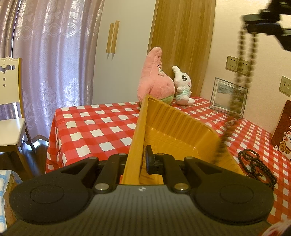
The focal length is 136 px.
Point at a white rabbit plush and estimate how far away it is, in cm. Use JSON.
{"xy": [182, 87], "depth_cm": 60.9}
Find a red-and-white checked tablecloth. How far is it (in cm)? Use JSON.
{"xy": [91, 130], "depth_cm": 32.8}
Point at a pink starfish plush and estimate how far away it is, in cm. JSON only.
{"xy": [154, 80], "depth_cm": 47.8}
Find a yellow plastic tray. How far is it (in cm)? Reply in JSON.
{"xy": [174, 130], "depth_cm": 32.8}
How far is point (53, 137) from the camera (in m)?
0.410
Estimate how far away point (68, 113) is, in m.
0.380
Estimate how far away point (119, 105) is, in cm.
52.5
